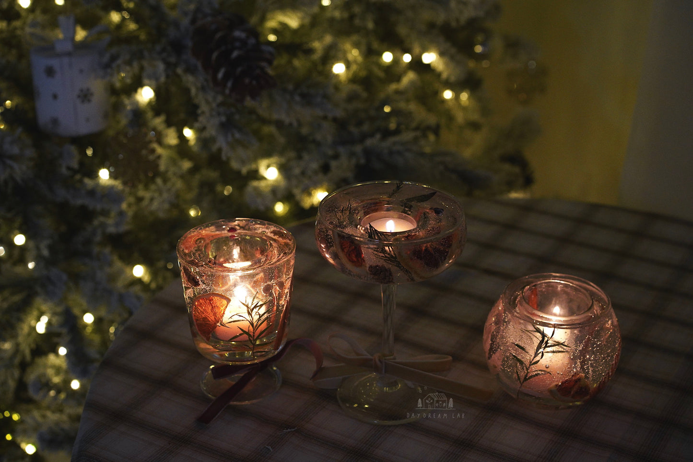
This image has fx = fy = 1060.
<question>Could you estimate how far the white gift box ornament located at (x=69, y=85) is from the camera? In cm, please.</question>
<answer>~103.6 centimeters.</answer>
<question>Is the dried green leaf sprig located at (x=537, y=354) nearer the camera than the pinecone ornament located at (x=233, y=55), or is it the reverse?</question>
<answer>The dried green leaf sprig.</answer>
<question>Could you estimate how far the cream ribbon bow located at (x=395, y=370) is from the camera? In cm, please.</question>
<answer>~72.6 centimeters.</answer>
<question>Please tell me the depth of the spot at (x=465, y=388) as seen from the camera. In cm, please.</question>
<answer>~71.7 centimeters.</answer>
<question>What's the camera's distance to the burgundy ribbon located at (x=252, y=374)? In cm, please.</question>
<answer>~72.5 centimeters.</answer>
